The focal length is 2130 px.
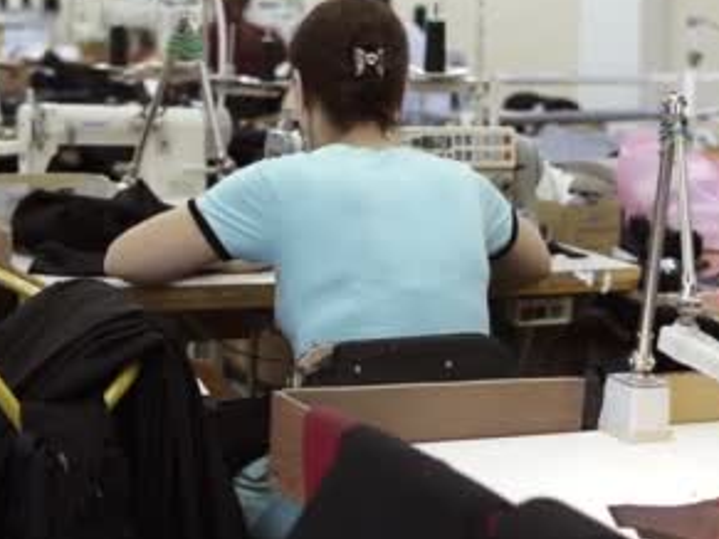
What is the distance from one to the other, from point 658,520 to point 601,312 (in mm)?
1704

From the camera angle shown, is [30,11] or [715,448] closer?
[715,448]

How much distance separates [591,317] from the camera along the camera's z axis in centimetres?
377

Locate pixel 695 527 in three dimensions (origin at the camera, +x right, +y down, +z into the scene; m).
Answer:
(0.31, 0.24, 2.01)

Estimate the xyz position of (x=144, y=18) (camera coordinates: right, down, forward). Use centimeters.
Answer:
(-91, -106, 899)

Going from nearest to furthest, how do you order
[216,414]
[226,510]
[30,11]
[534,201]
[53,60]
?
[226,510] → [216,414] → [534,201] → [53,60] → [30,11]

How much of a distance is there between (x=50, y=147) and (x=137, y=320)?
1.78 m

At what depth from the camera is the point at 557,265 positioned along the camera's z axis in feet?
11.3

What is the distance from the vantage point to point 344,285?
2.78 m

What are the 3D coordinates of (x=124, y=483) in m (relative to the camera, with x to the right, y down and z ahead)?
(-0.25, 0.23, 2.24)

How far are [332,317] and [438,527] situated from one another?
3.92ft

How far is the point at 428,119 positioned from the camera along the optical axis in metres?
5.74

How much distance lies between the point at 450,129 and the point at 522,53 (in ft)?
15.1

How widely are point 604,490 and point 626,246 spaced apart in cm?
176

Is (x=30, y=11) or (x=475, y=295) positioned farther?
(x=30, y=11)

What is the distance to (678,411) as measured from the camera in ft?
8.31

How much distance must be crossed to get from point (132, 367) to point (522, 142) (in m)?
1.56

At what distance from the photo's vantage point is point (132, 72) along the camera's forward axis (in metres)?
4.78

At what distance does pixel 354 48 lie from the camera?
2.87 meters

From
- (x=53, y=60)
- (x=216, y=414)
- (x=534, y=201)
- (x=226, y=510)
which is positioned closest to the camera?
(x=226, y=510)

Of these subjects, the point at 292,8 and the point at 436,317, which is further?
the point at 292,8

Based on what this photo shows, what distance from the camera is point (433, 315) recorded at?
280 cm

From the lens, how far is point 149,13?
28.1ft
